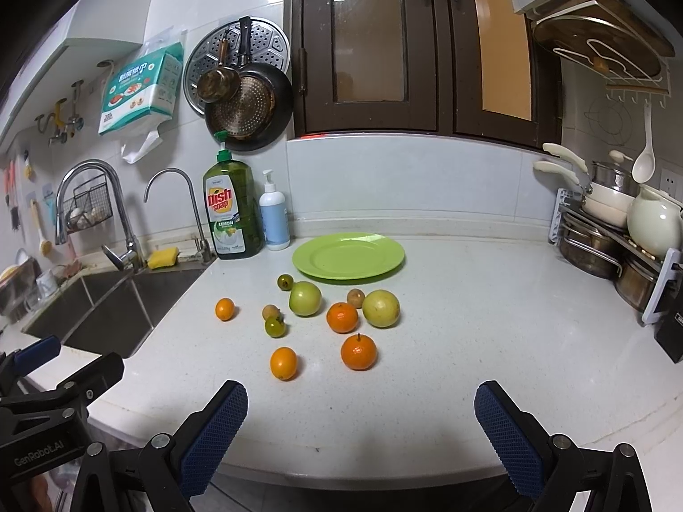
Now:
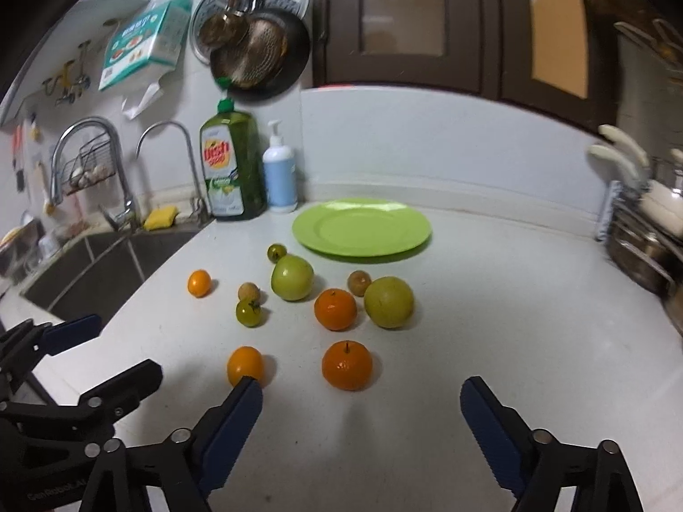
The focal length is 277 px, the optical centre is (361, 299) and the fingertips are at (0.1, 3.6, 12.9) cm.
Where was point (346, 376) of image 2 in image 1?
[360, 357]
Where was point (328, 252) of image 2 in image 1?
[325, 277]
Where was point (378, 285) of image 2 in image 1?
[372, 297]
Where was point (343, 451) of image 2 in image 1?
[365, 409]
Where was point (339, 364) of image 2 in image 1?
[355, 348]
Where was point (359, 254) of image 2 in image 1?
[350, 278]
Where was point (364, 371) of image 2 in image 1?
[371, 354]
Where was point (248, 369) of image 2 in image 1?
[288, 362]
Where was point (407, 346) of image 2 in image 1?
[398, 338]
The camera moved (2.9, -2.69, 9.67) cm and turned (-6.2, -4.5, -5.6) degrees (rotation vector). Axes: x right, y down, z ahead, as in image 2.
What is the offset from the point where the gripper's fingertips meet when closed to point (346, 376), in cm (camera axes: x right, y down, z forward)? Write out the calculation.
In image 1: (360, 357)
Lens distortion: small
Corrected for the turn = (360, 357) rotated by (6.2, 4.5, 5.6) degrees = (377, 327)
Shift in y = 327 - 376 = -49 px
Pixels from centre = 327 - 299 = 28 px
Depth = (focal length * move down - pixels from centre * move ahead) / shift = (277 * (-2.69) - 28 * 9.67) / (-49) = (-745.13 - 270.76) / (-49) = -1015.89 / (-49) = 20.7 cm
Right of the camera = (x - centre x) * depth / focal length = (346 - 361) * 20.7 / 277 = -1.1 cm
Down from the camera = (y - centre y) * depth / focal length = (376 - 299) * 20.7 / 277 = 5.8 cm
From the fingertips = (right, down, depth) - fingertips = (-1.1, 5.8, 20.7) - (0.1, 3.6, 12.9) = (-1.2, 2.2, 7.8) cm
Between the fingers? no
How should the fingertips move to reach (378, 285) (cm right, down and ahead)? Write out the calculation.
In image 1: (372, 297)
Lens distortion: small
Corrected for the turn = (372, 297) rotated by (6.2, 4.5, 5.6) degrees = (396, 269)
Shift in x = 396 - 378 = 18 px
Pixels from centre = 396 - 361 = 35 px
Depth = (focal length * move right - pixels from centre * move ahead) / shift = (277 * 2.9 - 35 * 9.67) / 18 = (803.3 - 338.45) / 18 = 464.85 / 18 = 25.8 cm
Right of the camera = (x - centre x) * depth / focal length = (378 - 361) * 25.8 / 277 = 1.6 cm
Down from the camera = (y - centre y) * depth / focal length = (285 - 299) * 25.8 / 277 = -1.3 cm
From the fingertips = (right, down, depth) - fingertips = (1.6, -1.3, 25.8) - (0.1, 3.6, 12.9) = (1.5, -4.9, 12.9) cm
Between the fingers? no
